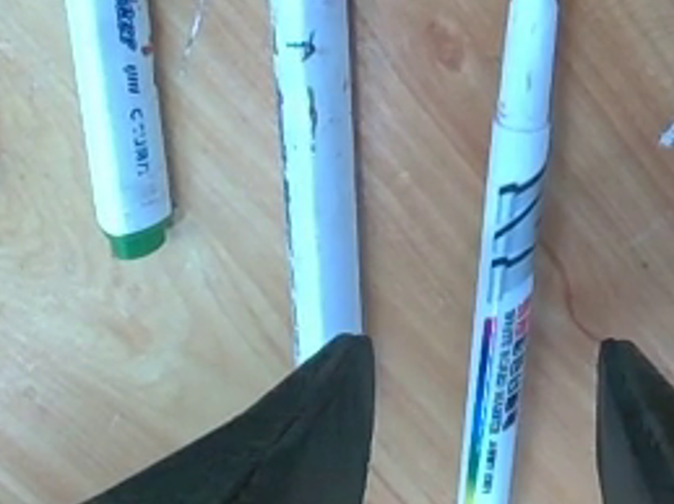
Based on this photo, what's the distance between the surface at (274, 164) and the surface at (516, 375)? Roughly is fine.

0.06 meters

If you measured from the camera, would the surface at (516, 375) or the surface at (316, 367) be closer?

the surface at (316, 367)

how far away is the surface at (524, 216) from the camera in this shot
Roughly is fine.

0.18 meters

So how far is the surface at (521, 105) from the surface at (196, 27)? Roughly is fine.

0.06 meters

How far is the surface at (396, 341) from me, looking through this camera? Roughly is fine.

0.21 meters

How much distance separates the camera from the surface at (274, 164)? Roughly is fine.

0.19 meters

